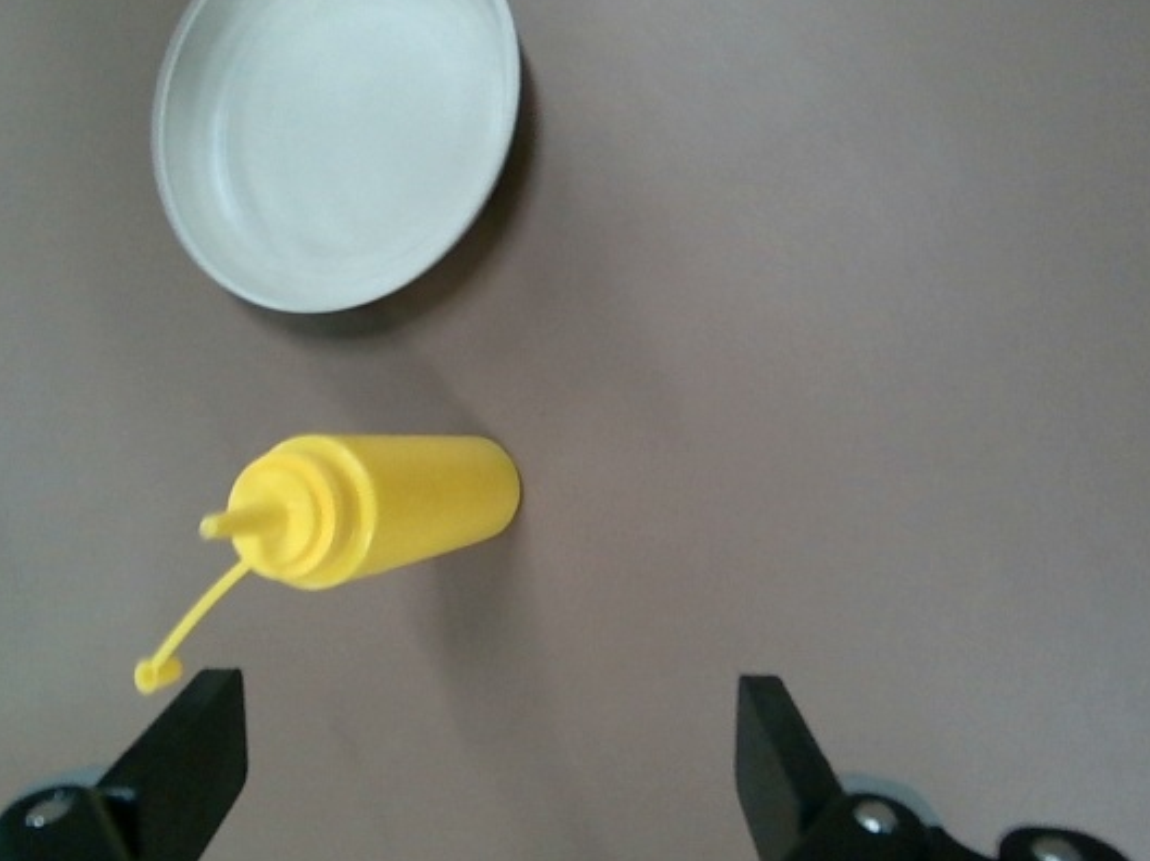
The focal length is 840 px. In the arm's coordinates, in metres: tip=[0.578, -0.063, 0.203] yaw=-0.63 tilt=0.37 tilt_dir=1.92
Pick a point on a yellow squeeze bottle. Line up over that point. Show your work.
Yellow squeeze bottle: at (327, 512)
Spot straight below the gripper: (674, 562)
Error right in the image ≈ -0.081 m
Error up in the image ≈ 0.031 m
Image right, in the arm's axes = (cos(yaw), sin(yaw)) = (cos(-0.63), sin(-0.63)) = (0.808, -0.589)
Image up, in the arm's axes = (-sin(yaw), cos(yaw)) = (0.589, 0.808)
Move = error right × image right + error up × image up = -0.081 × (0.808, -0.589) + 0.031 × (0.589, 0.808) = (-0.047, 0.073) m
New position = tip + move = (0.578, -0.063) + (-0.047, 0.073) = (0.531, 0.010) m
Length of the move = √((-0.047)² + 0.073²) = 0.087 m
Lined up before moving (within 0.02 m)? 0.087 ≥ 0.02, so no
